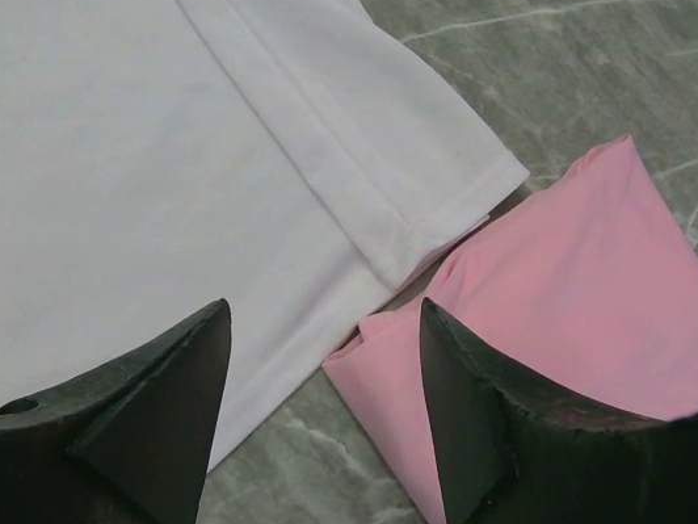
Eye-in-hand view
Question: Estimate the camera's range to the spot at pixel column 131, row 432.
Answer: About 8.1 centimeters.

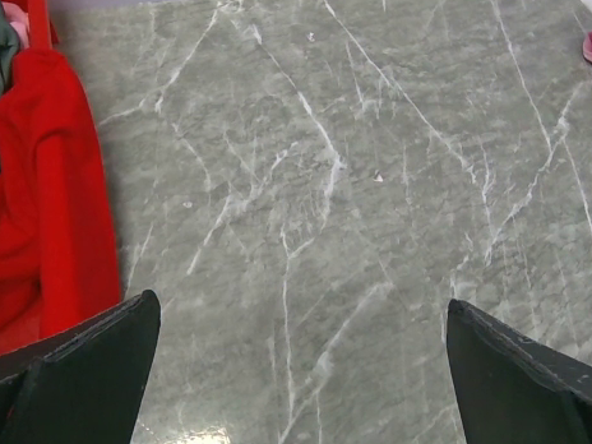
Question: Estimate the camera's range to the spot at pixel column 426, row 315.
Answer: About 40.5 centimeters.

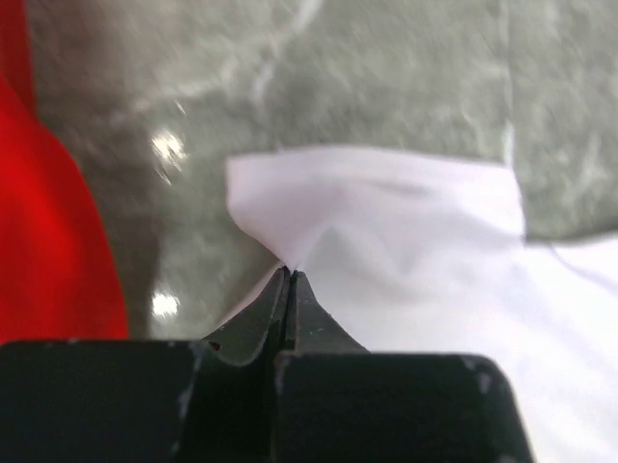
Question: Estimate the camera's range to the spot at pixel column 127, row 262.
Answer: About 17.8 centimeters.

